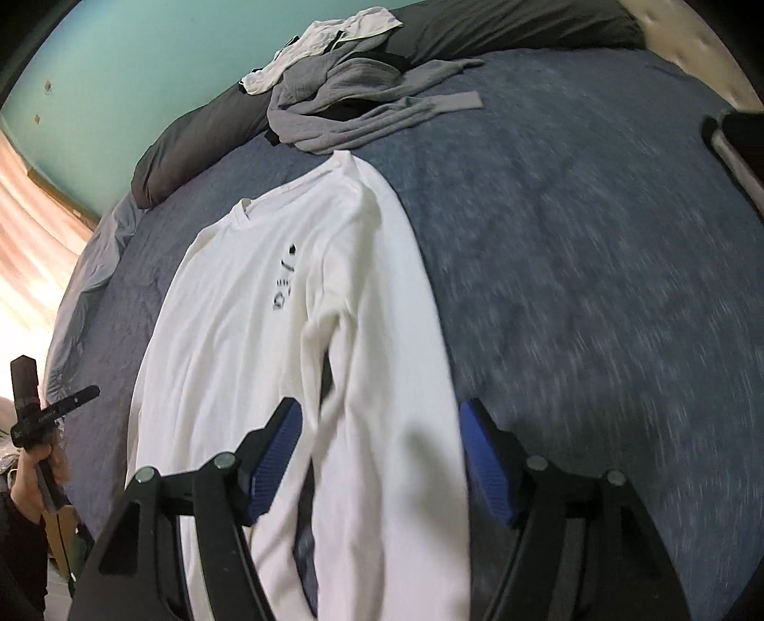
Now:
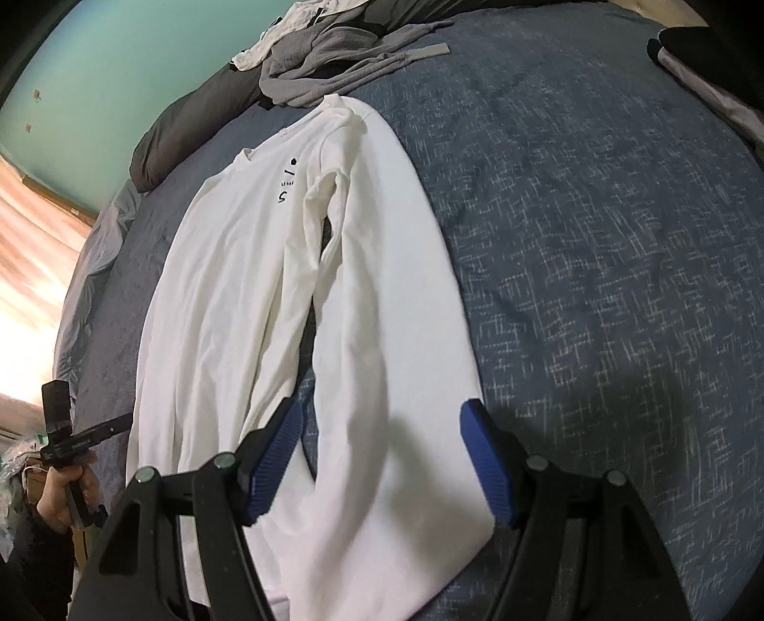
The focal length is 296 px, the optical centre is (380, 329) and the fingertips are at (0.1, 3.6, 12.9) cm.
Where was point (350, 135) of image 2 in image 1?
[363, 237]
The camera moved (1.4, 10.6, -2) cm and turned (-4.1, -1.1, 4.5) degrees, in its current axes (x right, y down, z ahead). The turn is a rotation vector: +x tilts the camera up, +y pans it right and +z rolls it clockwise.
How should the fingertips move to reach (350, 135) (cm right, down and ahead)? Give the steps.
Same point in image 1: (363, 237)
Lens distortion: too large to triangulate
Depth by eye: about 25.6 cm
Right of the camera: about -3.1 cm
Down from the camera: about -19.9 cm
Offset = (right, down, depth) - fingertips = (-3.1, -19.9, 25.6) - (0.1, 3.6, 12.9) = (-3.2, -23.5, 12.7) cm
Would closing now pinch that exact spot? no
